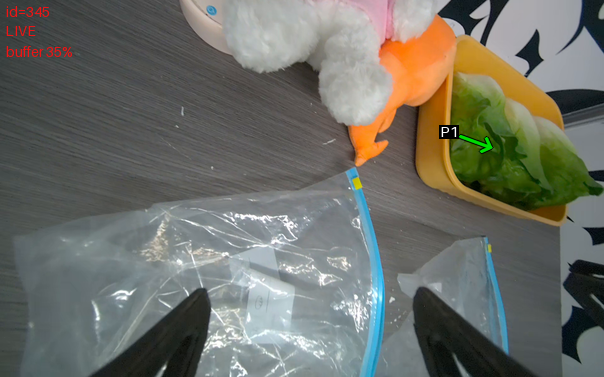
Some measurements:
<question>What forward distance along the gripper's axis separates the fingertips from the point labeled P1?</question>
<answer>I'd say 20.8 cm.</answer>
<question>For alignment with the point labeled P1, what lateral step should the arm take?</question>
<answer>Roughly 24.4 cm to the right for the point labeled P1.</answer>
